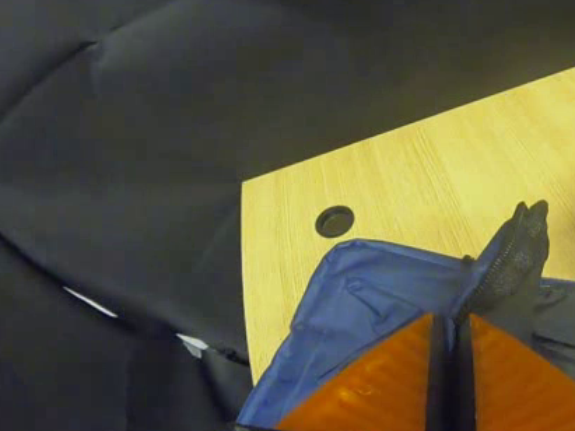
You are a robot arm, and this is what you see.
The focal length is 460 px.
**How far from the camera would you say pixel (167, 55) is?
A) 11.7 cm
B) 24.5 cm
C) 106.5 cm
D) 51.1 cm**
D

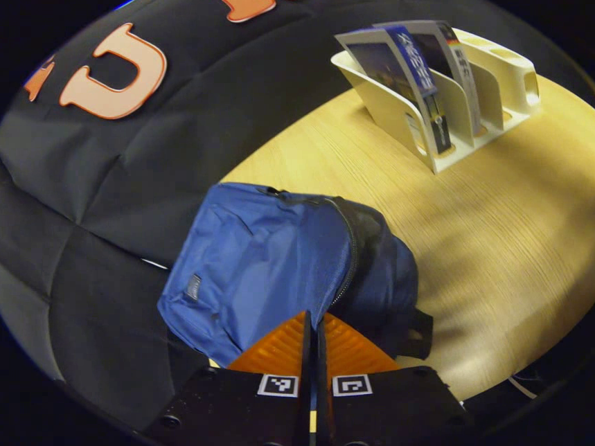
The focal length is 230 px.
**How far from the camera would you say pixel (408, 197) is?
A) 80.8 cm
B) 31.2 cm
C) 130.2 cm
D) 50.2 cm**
B

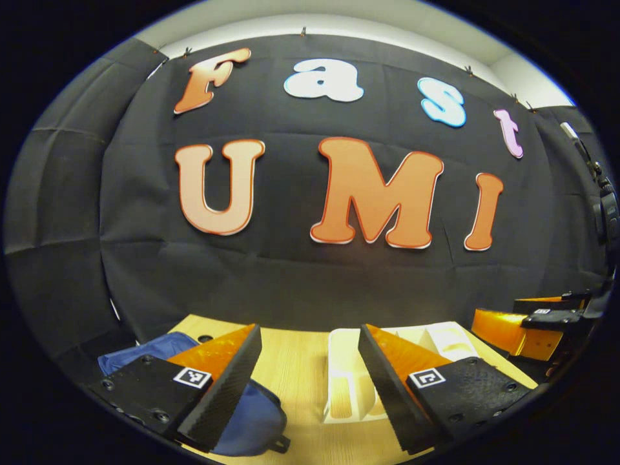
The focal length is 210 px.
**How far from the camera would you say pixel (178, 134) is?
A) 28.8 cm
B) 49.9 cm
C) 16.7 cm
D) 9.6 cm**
B

